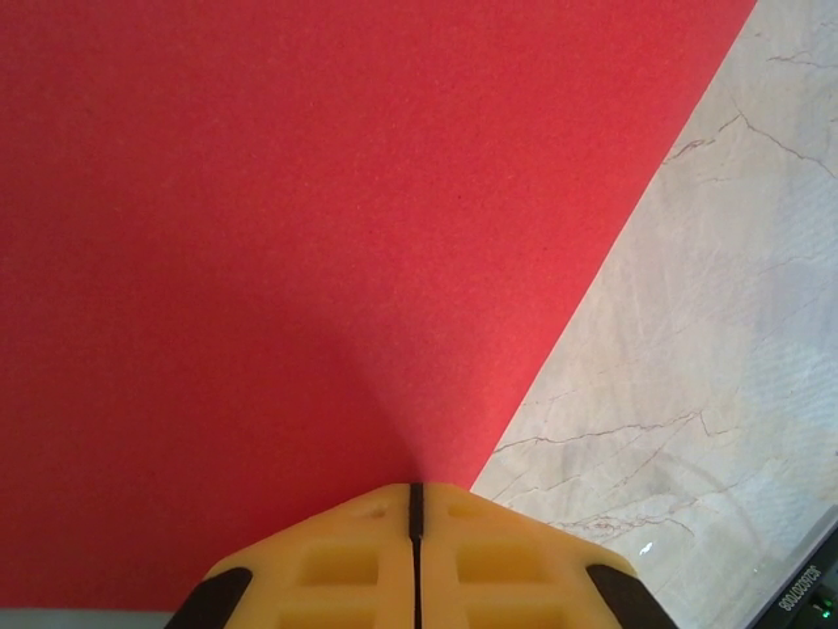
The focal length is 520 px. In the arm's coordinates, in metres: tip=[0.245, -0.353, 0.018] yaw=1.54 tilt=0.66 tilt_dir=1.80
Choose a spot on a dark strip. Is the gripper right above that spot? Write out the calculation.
Dark strip: pixel (805, 592)
Going straight down, the gripper lands at: (408, 504)
Error right in the picture ≈ 0.282 m
Error up in the picture ≈ -0.184 m
Picture right, in the arm's axes = (cos(yaw), sin(yaw)) = (cos(1.54), sin(1.54)) = (0.031, 1.000)
Picture up, in the arm's axes = (-sin(yaw), cos(yaw)) = (-1.000, 0.031)
Move = error right × picture right + error up × picture up = 0.282 × (0.031, 1.000) + (-0.184) × (-1.000, 0.031) = (0.193, 0.276) m
Target = tip + move = (0.245, -0.353) + (0.193, 0.276) = (0.438, -0.077) m
Distance to move = √(0.193² + 0.276²) = 0.337 m
Lined up (within 0.02 m)? 0.337 ≥ 0.02, so no
